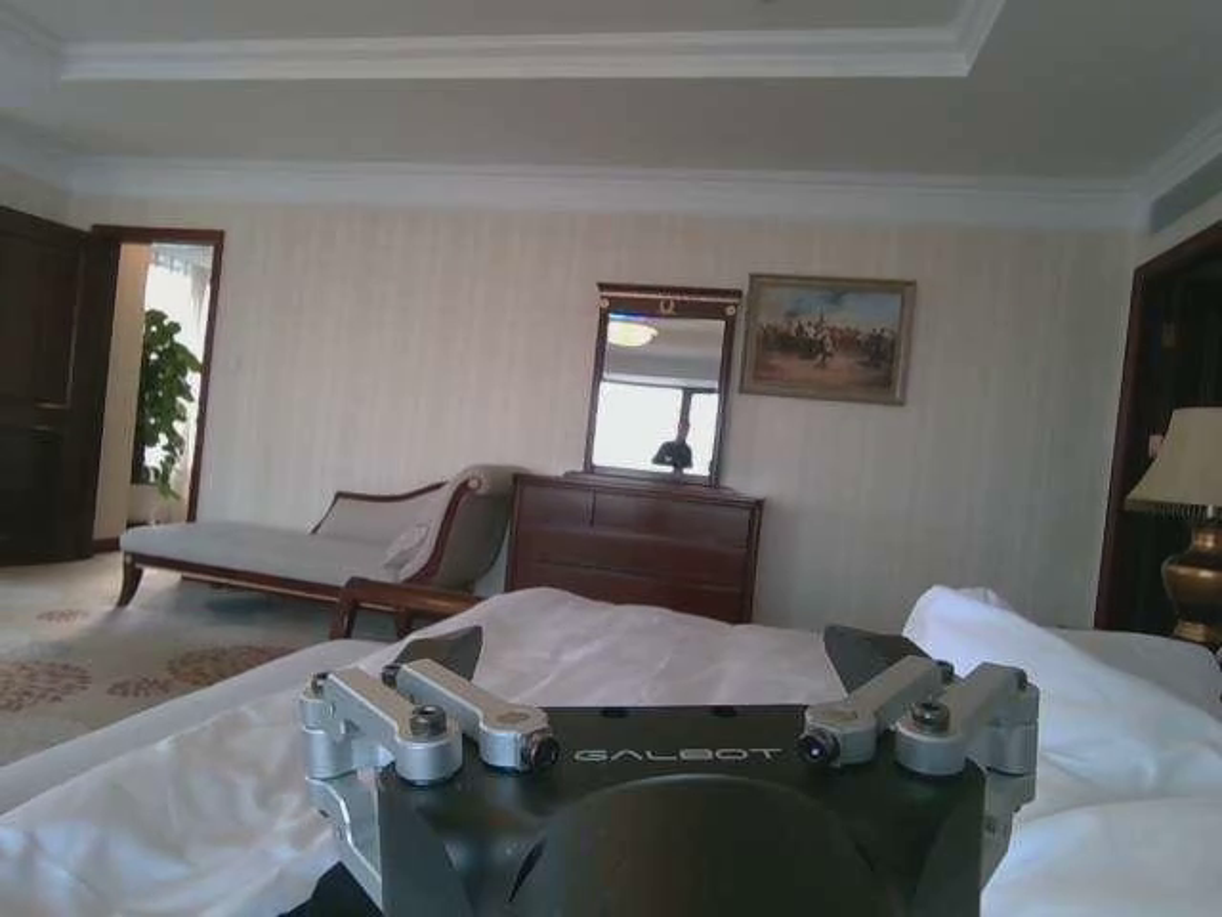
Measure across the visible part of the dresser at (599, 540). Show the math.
Physical size: about 111.4 cm
Endpoints: (510, 531), (755, 558)
Size in pixels = sqrt((755 - 510)^2 + (558 - 531)^2) = 246 px
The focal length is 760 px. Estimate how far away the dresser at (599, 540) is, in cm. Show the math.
Depth = focal length * physical size / size in pixels = 760 * 111.4 / 246 = 344.2 cm
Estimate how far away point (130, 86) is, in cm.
341.7
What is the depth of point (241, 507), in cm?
428.5
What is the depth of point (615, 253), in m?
3.882
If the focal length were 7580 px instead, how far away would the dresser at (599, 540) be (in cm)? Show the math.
Depth = focal length * physical size / size in pixels = 7580 * 111.4 / 246 = 3432.6 cm
